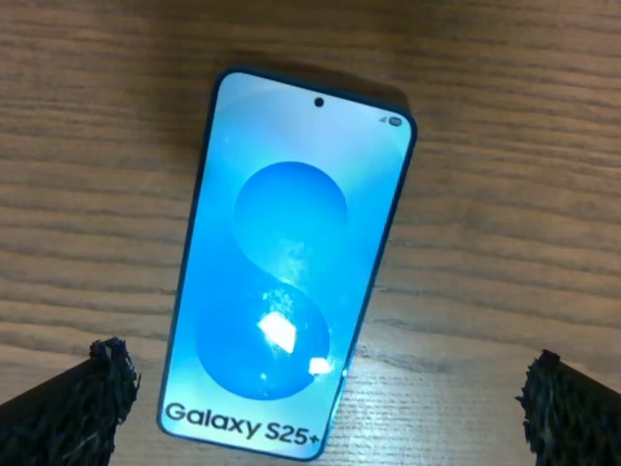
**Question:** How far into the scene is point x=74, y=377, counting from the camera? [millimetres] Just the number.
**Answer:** 84

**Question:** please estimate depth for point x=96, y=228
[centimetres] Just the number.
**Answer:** 17.0

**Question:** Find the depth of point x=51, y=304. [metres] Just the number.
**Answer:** 0.179

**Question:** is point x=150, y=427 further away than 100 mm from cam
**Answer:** yep

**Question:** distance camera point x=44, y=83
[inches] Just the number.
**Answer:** 6.2

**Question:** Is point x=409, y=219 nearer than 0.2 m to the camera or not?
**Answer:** yep

